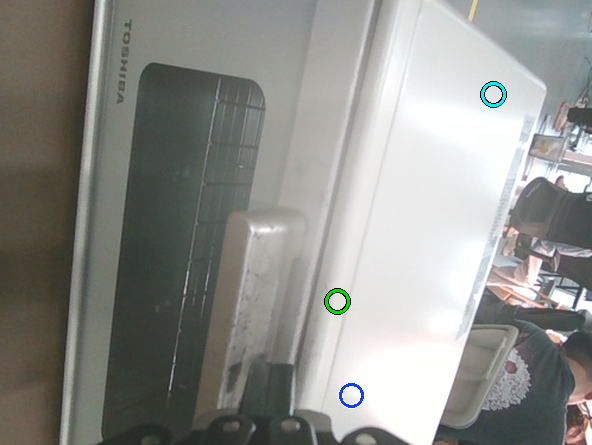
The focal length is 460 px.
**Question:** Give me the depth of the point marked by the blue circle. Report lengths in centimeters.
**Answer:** ~19.8 cm

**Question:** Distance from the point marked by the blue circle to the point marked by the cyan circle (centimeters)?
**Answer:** ~15.6 cm

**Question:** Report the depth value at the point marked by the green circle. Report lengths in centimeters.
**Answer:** ~16.4 cm

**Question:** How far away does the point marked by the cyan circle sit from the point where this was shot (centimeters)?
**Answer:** ~21.8 cm

